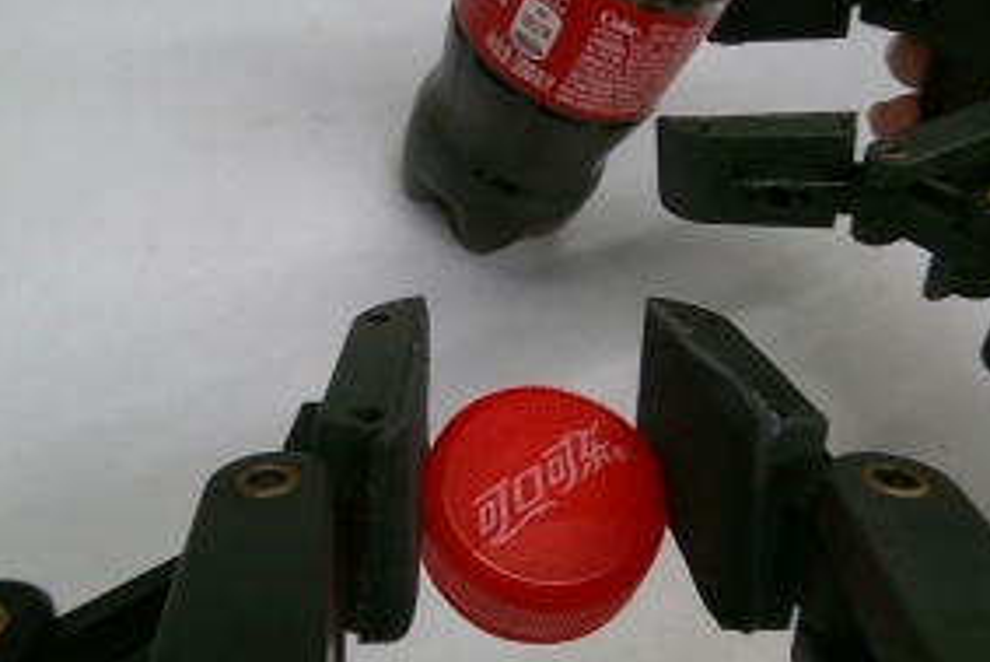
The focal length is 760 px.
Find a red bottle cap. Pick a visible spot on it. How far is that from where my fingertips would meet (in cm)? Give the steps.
Where the fingertips would meet: at (547, 408), depth ~ 11.4 cm
Red bottle cap: at (543, 513), depth ~ 9.0 cm
Ahead = object depth - fingertip depth = 9.0 - 11.4 = -2.4 cm
Right of the fingertips ~ -0.2 cm
Down from the fingertips ~ 1.1 cm
Straight-line distance = sqrt(ahead**2 + right**2 + down**2) = sqrt((-2.4)**2 + (-0.2)**2 + 1.1**2) = 2.6 cm
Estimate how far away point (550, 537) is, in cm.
8.8
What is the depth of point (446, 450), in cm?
9.4
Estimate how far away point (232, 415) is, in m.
0.190
